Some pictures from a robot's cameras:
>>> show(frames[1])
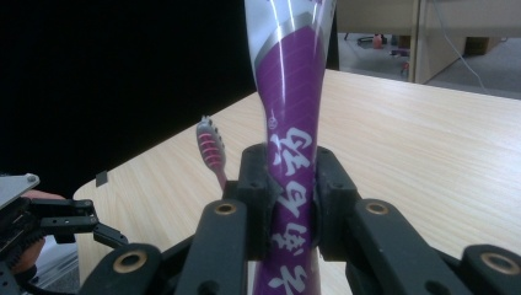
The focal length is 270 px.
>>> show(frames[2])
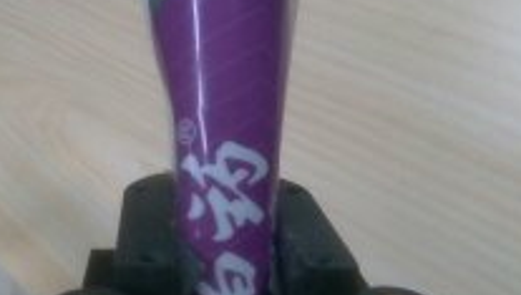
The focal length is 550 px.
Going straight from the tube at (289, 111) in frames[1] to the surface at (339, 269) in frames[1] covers two hundred twenty-one millimetres.
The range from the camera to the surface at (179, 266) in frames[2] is seventy-nine millimetres.
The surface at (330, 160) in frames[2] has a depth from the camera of two hundred eighty-one millimetres.
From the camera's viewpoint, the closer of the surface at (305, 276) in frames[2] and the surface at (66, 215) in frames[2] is the surface at (305, 276) in frames[2].
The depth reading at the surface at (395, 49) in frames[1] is one thousand nine hundred ninety-two millimetres.
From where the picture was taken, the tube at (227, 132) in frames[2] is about eighty-one millimetres away.
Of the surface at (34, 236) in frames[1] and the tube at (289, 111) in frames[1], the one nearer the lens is the tube at (289, 111) in frames[1].
